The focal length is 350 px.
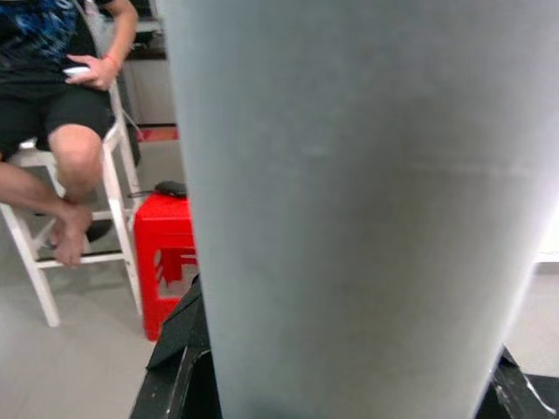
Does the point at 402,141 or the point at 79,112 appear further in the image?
the point at 79,112

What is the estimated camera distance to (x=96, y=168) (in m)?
0.989

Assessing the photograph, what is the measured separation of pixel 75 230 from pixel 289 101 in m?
1.185

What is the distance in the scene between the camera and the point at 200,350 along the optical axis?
2.55 inches

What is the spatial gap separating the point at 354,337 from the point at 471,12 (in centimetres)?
4.5

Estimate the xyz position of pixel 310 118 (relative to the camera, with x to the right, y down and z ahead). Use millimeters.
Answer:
(4, -11, 43)

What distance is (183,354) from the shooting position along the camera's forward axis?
0.064m

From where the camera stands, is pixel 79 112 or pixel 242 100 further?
pixel 79 112

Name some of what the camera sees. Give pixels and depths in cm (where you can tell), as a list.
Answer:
- red stool (167, 253)
- person (61, 131): 95.2 cm
- leg (349, 210): 4.6 cm

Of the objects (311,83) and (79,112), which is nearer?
(311,83)

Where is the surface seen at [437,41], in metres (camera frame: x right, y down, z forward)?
(0.017, -0.018, 0.039)

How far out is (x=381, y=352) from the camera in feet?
0.178

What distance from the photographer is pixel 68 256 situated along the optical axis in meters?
1.045

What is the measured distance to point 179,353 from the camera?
0.213ft

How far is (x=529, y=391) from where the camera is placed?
62 millimetres

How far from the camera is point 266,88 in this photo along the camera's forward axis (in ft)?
0.141

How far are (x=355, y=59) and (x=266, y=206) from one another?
0.070ft

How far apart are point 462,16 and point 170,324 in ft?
0.249
